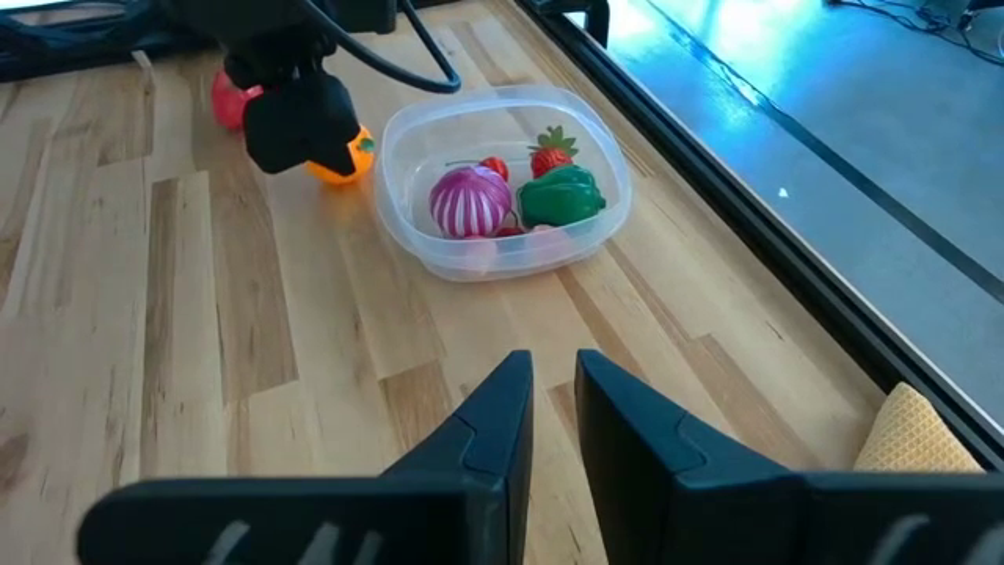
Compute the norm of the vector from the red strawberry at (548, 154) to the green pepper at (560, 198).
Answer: about 5.3 cm
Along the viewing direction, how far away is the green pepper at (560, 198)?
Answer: about 34.6 cm
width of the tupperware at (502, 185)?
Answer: about 17.7 cm
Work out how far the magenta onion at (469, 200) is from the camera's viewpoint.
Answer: about 34.7 cm
